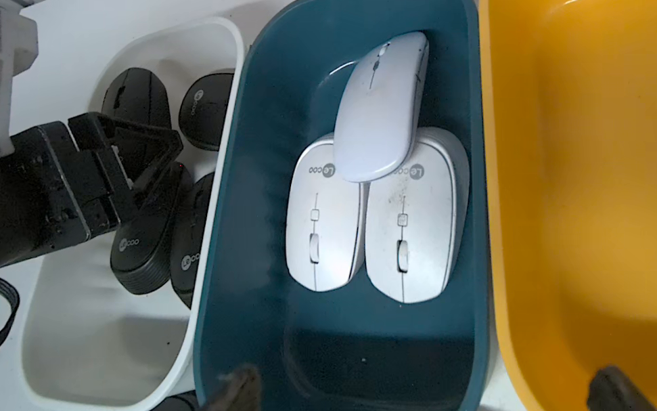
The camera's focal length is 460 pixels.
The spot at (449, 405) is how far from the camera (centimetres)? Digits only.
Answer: 25.1
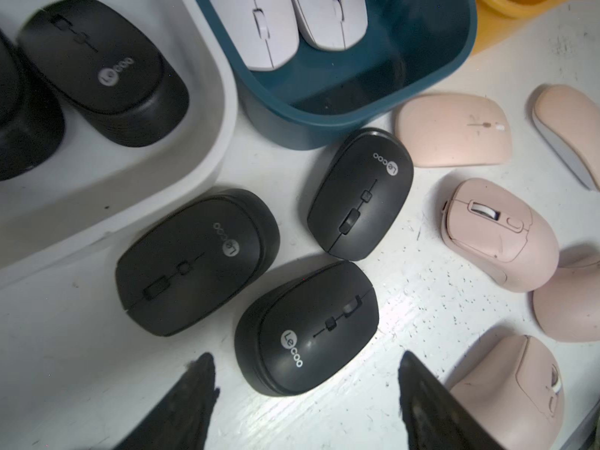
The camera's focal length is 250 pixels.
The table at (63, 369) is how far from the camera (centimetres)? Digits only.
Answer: 14.9
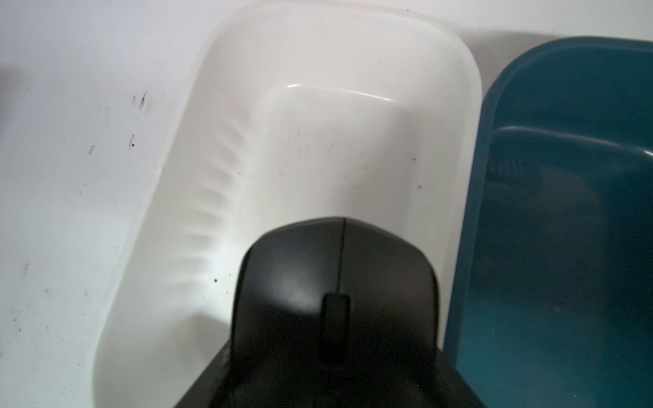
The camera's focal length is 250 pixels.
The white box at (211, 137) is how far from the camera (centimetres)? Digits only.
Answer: 16.4
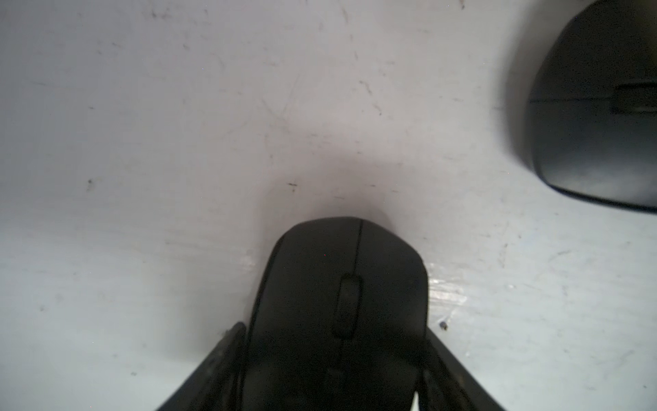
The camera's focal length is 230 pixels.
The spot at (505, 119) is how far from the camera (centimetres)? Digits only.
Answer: 7.8
